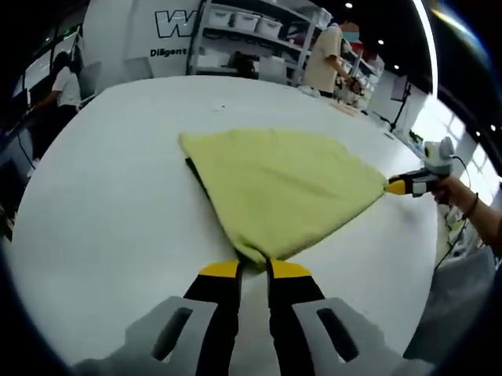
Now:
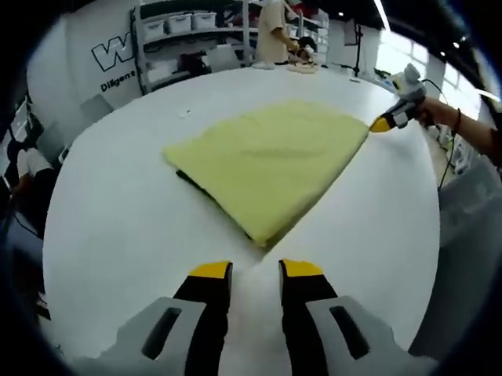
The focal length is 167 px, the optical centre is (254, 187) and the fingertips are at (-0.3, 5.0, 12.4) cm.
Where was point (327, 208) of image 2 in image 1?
[323, 253]
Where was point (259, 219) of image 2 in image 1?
[253, 241]
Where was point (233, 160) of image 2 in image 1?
[247, 171]
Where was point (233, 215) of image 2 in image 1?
[225, 227]
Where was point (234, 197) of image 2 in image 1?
[235, 209]
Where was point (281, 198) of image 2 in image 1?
[282, 228]
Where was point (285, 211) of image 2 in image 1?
[281, 243]
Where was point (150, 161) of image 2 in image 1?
[166, 141]
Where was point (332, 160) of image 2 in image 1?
[343, 207]
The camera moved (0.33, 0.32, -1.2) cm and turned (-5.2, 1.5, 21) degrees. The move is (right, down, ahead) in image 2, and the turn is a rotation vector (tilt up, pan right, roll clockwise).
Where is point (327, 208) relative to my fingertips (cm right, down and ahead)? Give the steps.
In image 1: (323, 253)
Lens distortion: too large to triangulate
Depth ≈ 17.2 cm
Right of the camera ≈ 8.1 cm
Down from the camera ≈ 2.3 cm
From the fingertips = (right, down, depth) - fingertips = (8.1, 2.3, 17.2) - (-0.3, 5.0, 12.4) = (8.4, -2.7, 4.8) cm
Between the fingers? no
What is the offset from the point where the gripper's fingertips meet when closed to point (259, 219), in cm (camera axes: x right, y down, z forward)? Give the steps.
In image 1: (253, 241)
Lens distortion: small
With the camera's turn undone = (253, 241) rotated by (5.2, -1.5, -21) degrees = (265, 223)
Shift in x = 265 - 259 = 6 px, too small to triangulate
Depth ≈ 15.8 cm
Right of the camera = (x - centre x) · depth / focal length = (259 - 254) · 15.8 / 167 = 0.5 cm
Down from the camera = (y - centre y) · depth / focal length = (219 - 187) · 15.8 / 167 = 3.0 cm
From the fingertips = (right, down, depth) - fingertips = (0.5, 3.0, 15.8) - (-0.3, 5.0, 12.4) = (0.8, -2.0, 3.4) cm
Between the fingers? no
